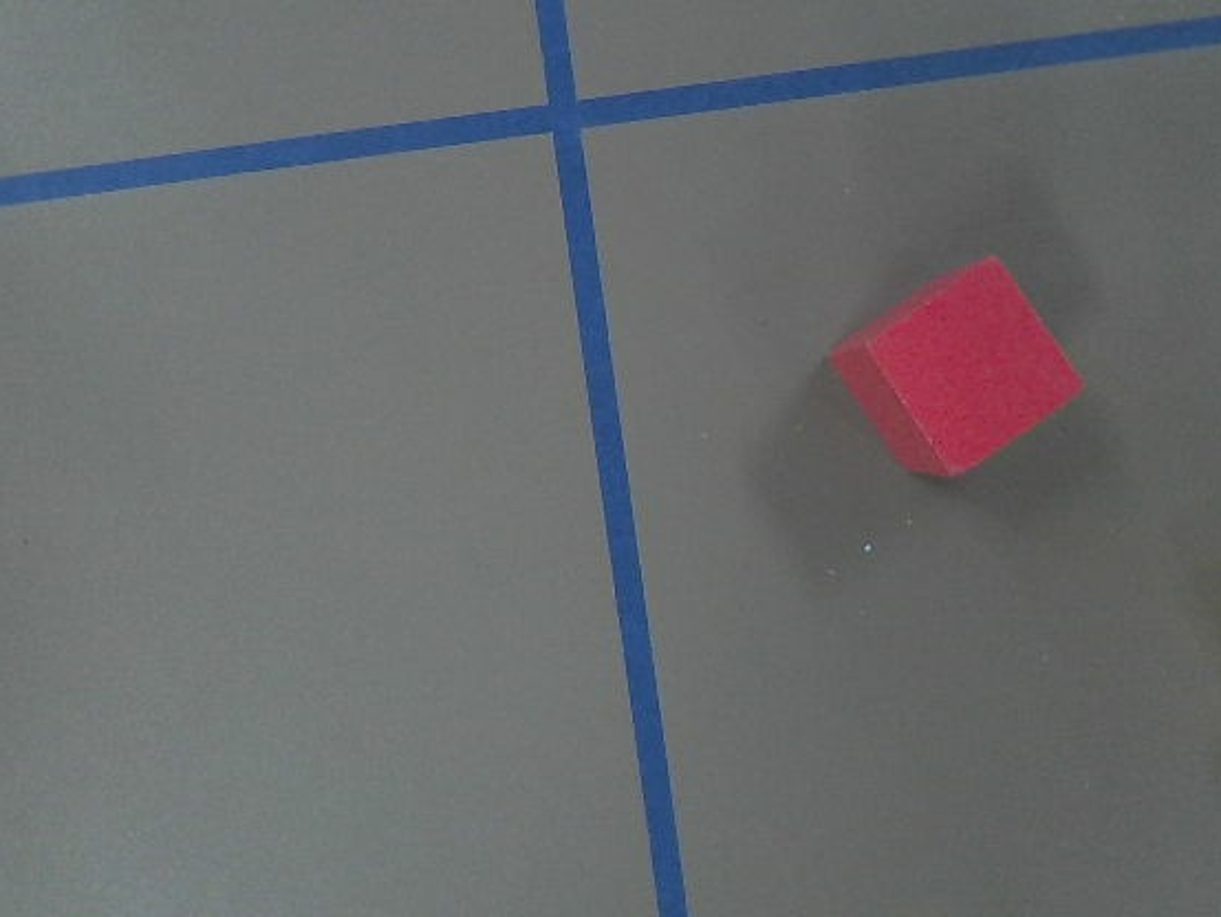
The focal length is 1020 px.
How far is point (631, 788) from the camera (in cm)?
35.5
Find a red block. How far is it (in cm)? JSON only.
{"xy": [959, 371], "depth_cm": 30.7}
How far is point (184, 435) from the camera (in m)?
0.356
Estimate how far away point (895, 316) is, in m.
0.325
